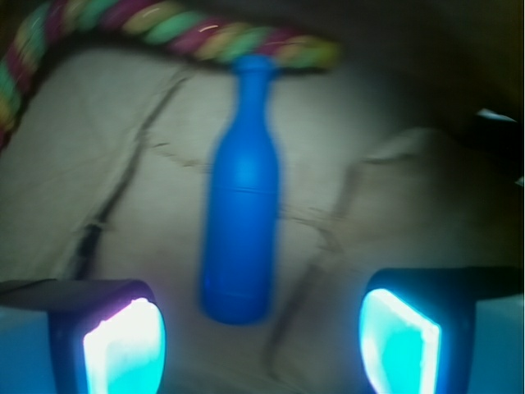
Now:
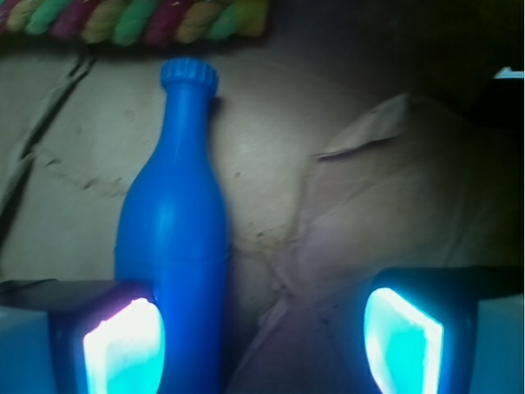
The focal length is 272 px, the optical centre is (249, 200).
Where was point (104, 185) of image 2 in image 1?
[201, 165]
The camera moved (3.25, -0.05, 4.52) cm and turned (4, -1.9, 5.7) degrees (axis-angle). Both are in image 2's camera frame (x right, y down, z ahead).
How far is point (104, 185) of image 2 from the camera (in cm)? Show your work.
Match in image 1: (201, 165)
Lens distortion: small
Corrected for the turn = (201, 165) rotated by (-4, 1.9, -5.7) degrees = (208, 189)
Disparity in x = 208 - 104 = 104 px
Pixels from centre = 208 - 249 = -41 px
Depth = (focal length * move right - pixels from centre * move ahead) / disparity = (272 * 3.25 - (-41) * 4.52) / 104 = (884 - (-185.32)) / 104 = 1069.32 / 104 = 10.3 cm
